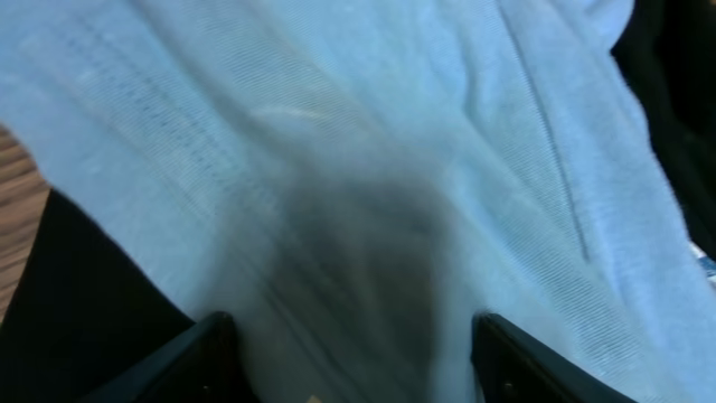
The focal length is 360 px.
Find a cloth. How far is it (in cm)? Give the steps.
Pixel: (364, 171)
Edge pixels: (75, 200), (675, 200)
Size in the image = 675 - 75 = 600 px
True size ≈ 17.2 cm
Distance = focal length × true size / size in the image = 360 × 17.2 / 600 = 10.3 cm
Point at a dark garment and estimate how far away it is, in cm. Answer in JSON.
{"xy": [665, 49], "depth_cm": 14.5}
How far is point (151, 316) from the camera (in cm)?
9.1
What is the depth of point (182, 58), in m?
0.103
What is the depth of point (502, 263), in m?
0.105
